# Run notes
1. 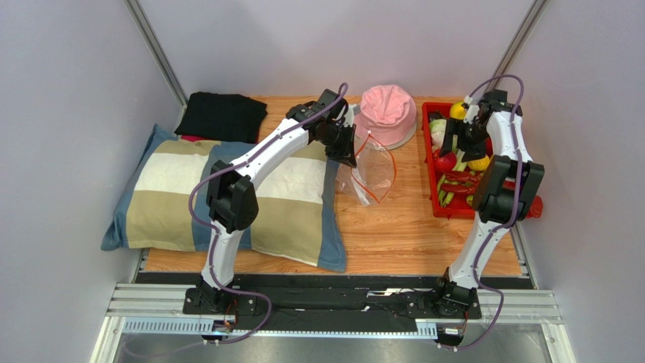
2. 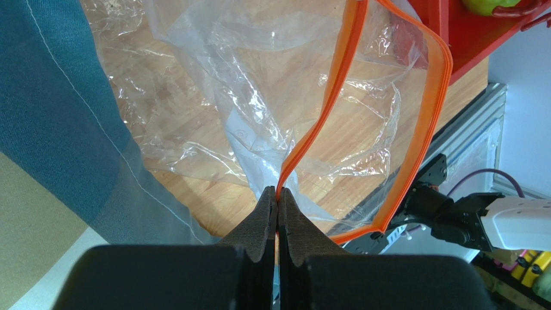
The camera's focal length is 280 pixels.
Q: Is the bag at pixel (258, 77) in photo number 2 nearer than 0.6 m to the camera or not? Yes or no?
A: Yes.
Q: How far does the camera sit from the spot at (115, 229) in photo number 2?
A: 0.145 m.
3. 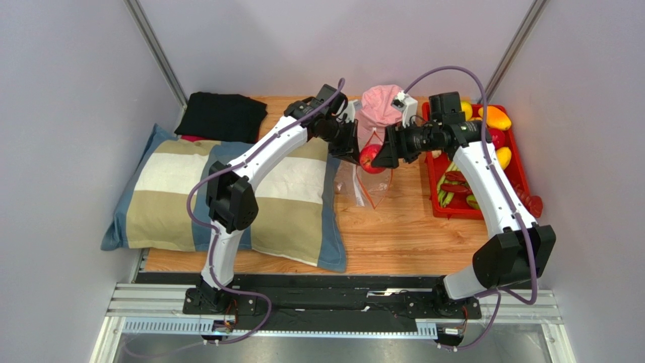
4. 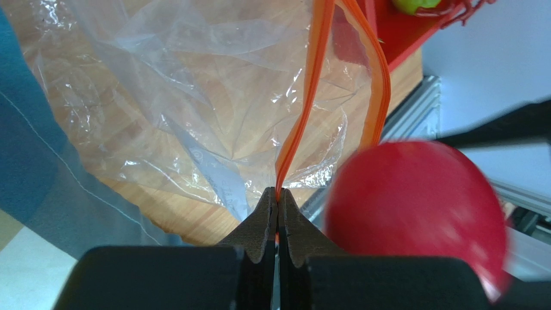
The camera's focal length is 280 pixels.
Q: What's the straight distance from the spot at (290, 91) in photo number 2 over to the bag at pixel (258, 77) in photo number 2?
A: 0.042 m.
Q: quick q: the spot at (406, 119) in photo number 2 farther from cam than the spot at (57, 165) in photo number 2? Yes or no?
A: Yes.
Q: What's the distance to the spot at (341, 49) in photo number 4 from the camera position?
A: 0.384 m.
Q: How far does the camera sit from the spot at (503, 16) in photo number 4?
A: 0.470 m.
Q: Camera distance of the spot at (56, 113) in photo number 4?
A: 0.222 m.
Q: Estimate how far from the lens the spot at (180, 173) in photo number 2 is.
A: 0.275 m.
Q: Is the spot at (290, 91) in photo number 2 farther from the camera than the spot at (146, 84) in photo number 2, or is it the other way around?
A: The spot at (290, 91) in photo number 2.
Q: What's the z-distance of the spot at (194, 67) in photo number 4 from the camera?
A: 0.278 m.
